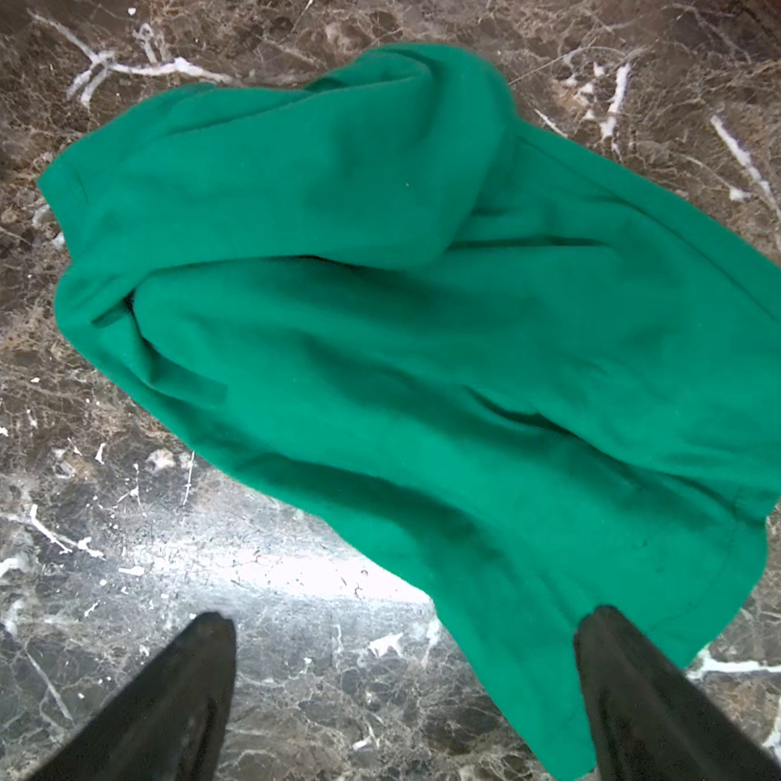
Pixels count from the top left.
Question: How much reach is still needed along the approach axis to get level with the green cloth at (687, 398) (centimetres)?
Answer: 14.2

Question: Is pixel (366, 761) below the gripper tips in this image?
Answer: yes

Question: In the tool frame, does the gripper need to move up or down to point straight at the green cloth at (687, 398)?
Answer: down

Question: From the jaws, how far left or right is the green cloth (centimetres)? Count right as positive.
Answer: +14.3

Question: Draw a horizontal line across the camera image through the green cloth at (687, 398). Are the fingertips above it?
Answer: no

